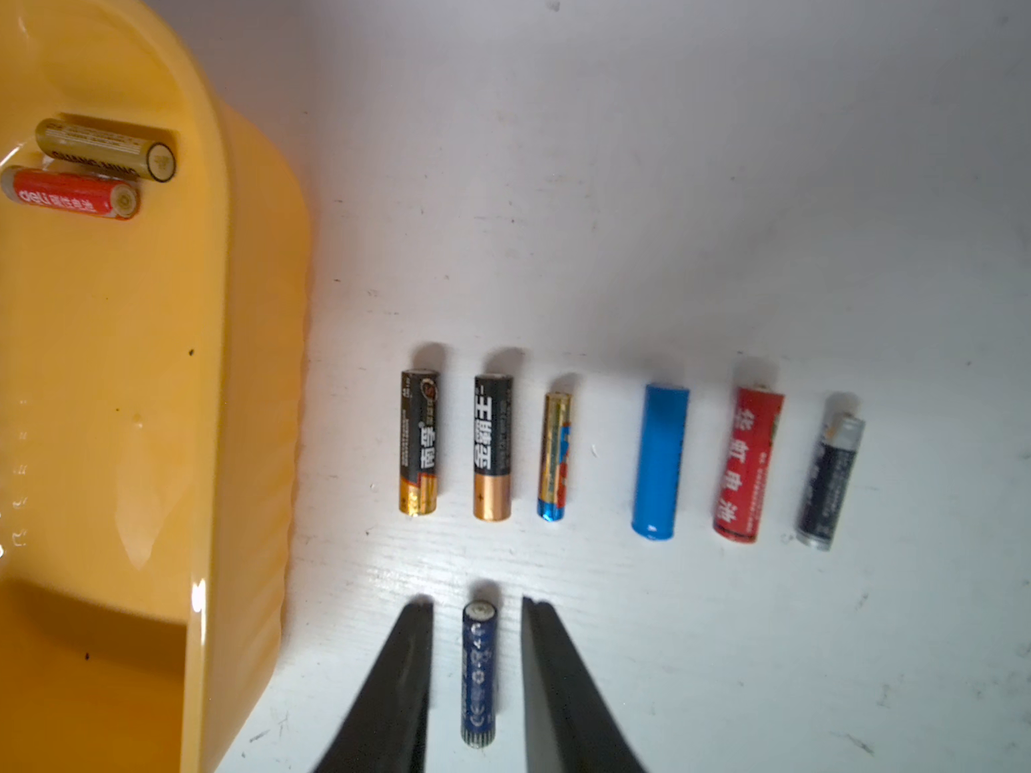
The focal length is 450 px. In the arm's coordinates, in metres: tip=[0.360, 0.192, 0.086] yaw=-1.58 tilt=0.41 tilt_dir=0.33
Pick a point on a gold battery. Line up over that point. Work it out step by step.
Gold battery: pixel (104, 150)
Spot straight below the gripper: (496, 512)
Gap right in the picture ≈ -0.143 m
Gap up in the picture ≈ 0.120 m
Picture right, in the arm's axes = (cos(yaw), sin(yaw)) = (cos(-1.58), sin(-1.58)) = (-0.009, -1.000)
Picture up, in the arm's axes = (-sin(yaw), cos(yaw)) = (1.000, -0.009)
Move = gap right × picture right + gap up × picture up = -0.143 × (-0.009, -1.000) + 0.120 × (1.000, -0.009) = (0.121, 0.142) m
New position = tip + move = (0.360, 0.192) + (0.121, 0.142) = (0.481, 0.334) m
Length of the move = √(0.121² + 0.142²) = 0.187 m
Already lined up (within 0.02 m)? 0.187 ≥ 0.02, so no
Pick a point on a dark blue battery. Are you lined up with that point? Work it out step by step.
Dark blue battery: pixel (481, 613)
Spot straight below the gripper: (496, 512)
Gap right in the picture ≈ -0.006 m
Gap up in the picture ≈ -0.037 m
Picture right, in the arm's axes = (cos(yaw), sin(yaw)) = (cos(-1.58), sin(-1.58)) = (-0.009, -1.000)
Picture up, in the arm's axes = (-sin(yaw), cos(yaw)) = (1.000, -0.009)
Move = gap right × picture right + gap up × picture up = -0.006 × (-0.009, -1.000) + (-0.037) × (1.000, -0.009) = (-0.037, 0.006) m
New position = tip + move = (0.360, 0.192) + (-0.037, 0.006) = (0.323, 0.198) m
Length of the move = √((-0.037)² + 0.006²) = 0.037 m
Lined up (within 0.02 m)? 0.037 ≥ 0.02, so no
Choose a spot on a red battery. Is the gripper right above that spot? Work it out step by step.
Red battery: pixel (738, 511)
Spot straight below the gripper: (496, 512)
Gap right in the picture ≈ 0.079 m
Gap up in the picture ≈ 0.006 m
Picture right, in the arm's axes = (cos(yaw), sin(yaw)) = (cos(-1.58), sin(-1.58)) = (-0.009, -1.000)
Picture up, in the arm's axes = (-sin(yaw), cos(yaw)) = (1.000, -0.009)
Move = gap right × picture right + gap up × picture up = 0.079 × (-0.009, -1.000) + 0.006 × (1.000, -0.009) = (0.005, -0.079) m
New position = tip + move = (0.360, 0.192) + (0.005, -0.079) = (0.365, 0.113) m
Length of the move = √(0.005² + (-0.079)²) = 0.079 m
Lined up (within 0.02 m)? 0.079 ≥ 0.02, so no
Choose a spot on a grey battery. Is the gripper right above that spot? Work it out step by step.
Grey battery: pixel (840, 433)
Spot straight below the gripper: (496, 512)
Gap right in the picture ≈ 0.110 m
Gap up in the picture ≈ 0.030 m
Picture right, in the arm's axes = (cos(yaw), sin(yaw)) = (cos(-1.58), sin(-1.58)) = (-0.009, -1.000)
Picture up, in the arm's axes = (-sin(yaw), cos(yaw)) = (1.000, -0.009)
Move = gap right × picture right + gap up × picture up = 0.110 × (-0.009, -1.000) + 0.030 × (1.000, -0.009) = (0.029, -0.110) m
New position = tip + move = (0.360, 0.192) + (0.029, -0.110) = (0.389, 0.082) m
Length of the move = √(0.029² + (-0.110)²) = 0.114 m
Lined up (within 0.02 m)? 0.114 ≥ 0.02, so no
